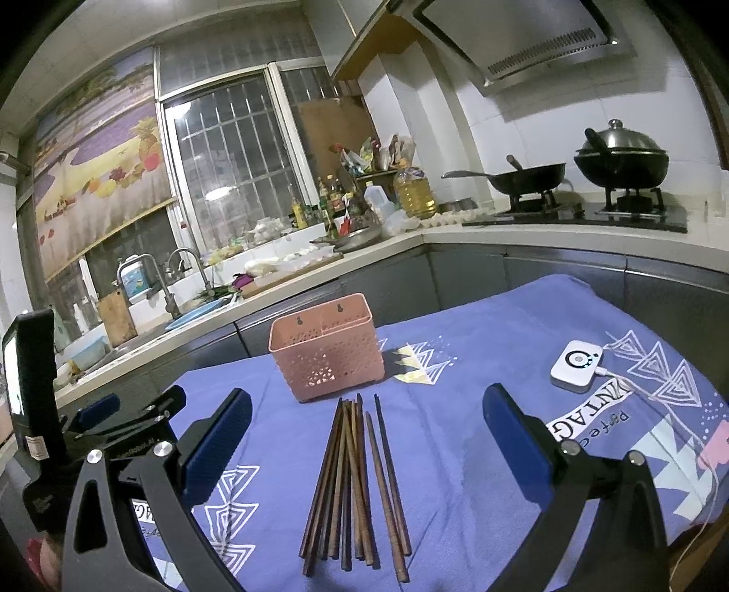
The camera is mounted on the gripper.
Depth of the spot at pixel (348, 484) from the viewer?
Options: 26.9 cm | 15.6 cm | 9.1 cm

26.9 cm

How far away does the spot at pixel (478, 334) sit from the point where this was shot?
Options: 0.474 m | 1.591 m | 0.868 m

0.474 m

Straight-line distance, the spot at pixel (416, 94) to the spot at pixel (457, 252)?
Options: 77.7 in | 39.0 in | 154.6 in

39.0 in

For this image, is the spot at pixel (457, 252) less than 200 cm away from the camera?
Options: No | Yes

Yes

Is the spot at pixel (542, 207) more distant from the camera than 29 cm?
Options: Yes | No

Yes

